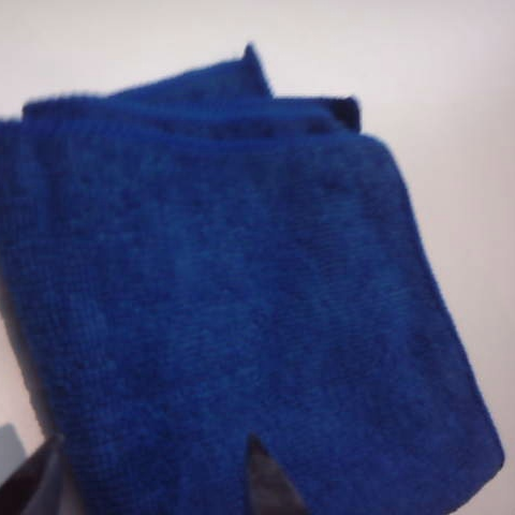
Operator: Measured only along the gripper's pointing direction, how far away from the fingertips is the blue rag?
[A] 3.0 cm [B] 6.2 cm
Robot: [B]
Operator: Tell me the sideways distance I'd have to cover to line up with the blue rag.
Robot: Right by 1.6 cm.
